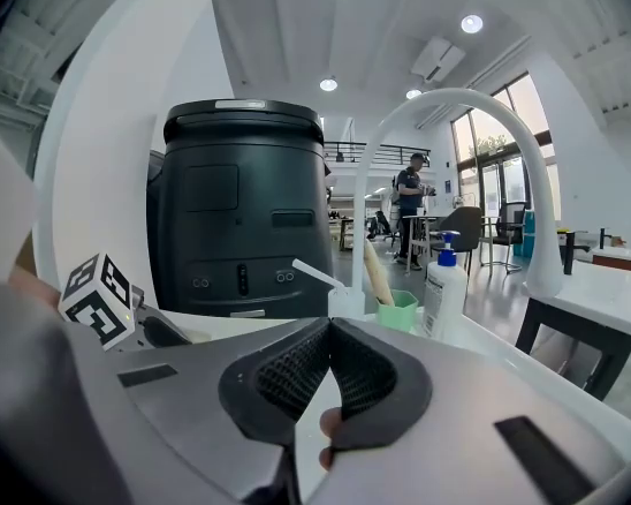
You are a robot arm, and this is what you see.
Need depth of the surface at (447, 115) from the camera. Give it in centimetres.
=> about 387.5 cm
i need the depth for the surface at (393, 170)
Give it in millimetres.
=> about 5206 mm
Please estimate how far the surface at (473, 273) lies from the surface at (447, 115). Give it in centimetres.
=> about 581.6 cm
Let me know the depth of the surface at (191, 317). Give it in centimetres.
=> about 33.4 cm
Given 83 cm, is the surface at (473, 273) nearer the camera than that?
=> no
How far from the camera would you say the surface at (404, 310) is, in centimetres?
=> about 23.9 cm
